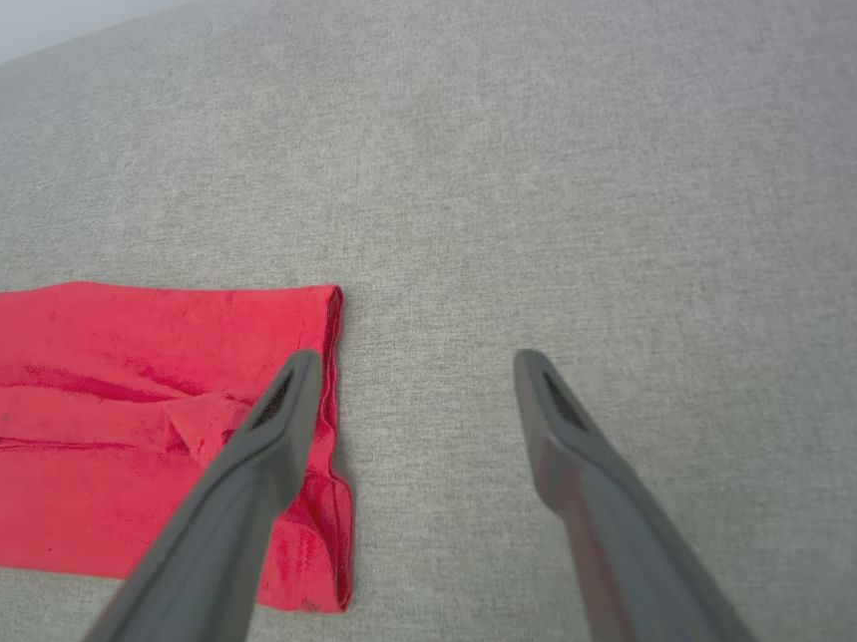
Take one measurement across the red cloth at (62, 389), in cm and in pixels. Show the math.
Physical size: about 14.1 cm
Edge pixels: (57, 572), (66, 284)
Size in the image = sqrt((66 - 57)^2 + (572 - 284)^2) = 288 px
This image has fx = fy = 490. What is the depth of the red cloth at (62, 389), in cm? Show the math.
Depth = focal length * physical size / size in the image = 490 * 14.1 / 288 = 24.0 cm
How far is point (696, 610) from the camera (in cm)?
5.7
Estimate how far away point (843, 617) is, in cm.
14.8
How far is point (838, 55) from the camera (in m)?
0.226
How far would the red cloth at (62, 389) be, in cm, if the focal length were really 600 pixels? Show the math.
Depth = focal length * physical size / size in the image = 600 * 14.1 / 288 = 29.4 cm
